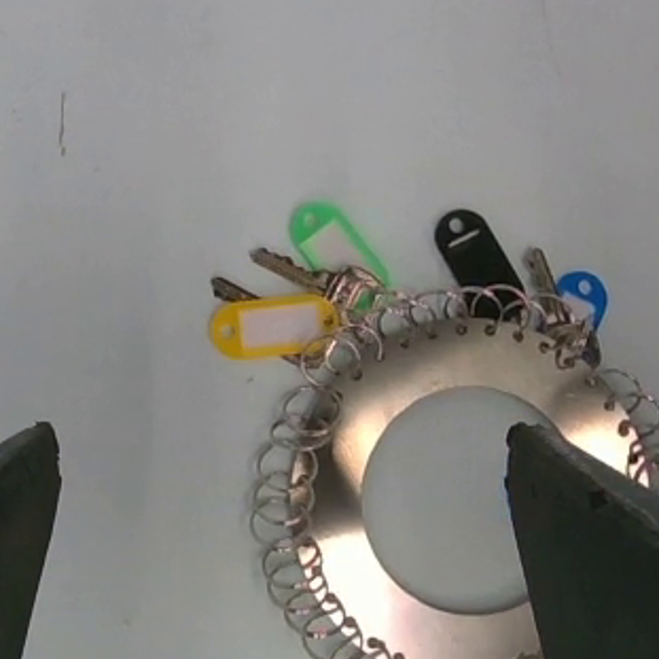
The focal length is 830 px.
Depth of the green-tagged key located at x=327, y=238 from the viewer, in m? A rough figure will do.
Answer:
The green-tagged key located at x=327, y=238 sits about 0.33 m away.
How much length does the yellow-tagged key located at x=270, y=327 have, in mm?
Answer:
I'd say 50 mm.
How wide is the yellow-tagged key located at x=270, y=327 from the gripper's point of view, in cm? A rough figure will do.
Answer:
Close to 2 cm.
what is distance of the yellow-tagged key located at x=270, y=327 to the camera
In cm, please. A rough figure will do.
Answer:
Around 32 cm.
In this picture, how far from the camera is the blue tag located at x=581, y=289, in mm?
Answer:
That's 338 mm.
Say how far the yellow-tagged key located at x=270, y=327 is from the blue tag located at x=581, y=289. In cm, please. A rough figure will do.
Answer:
Roughly 13 cm in a straight line.
